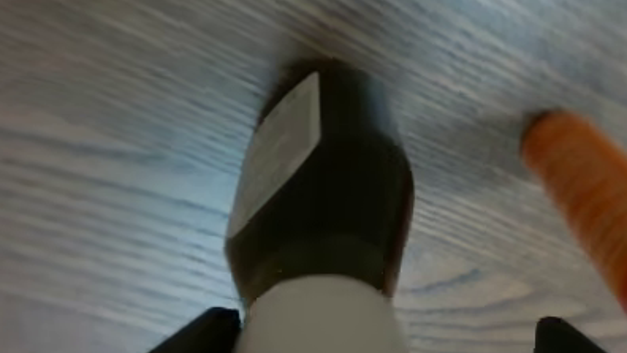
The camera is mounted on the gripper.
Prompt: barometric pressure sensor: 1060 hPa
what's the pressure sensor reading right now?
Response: 1060 hPa

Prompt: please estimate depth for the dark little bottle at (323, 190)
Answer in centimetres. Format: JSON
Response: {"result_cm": 10.9}

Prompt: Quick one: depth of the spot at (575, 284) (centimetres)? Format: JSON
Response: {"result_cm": 20.5}

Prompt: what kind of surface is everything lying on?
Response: it's a greyish surface with a wood grain pattern.

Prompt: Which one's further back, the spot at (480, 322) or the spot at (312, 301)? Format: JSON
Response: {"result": "spot at (480, 322)"}

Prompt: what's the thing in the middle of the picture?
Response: a dark bottle with a white cap

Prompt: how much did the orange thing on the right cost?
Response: i can't tell what it cost from a photo.

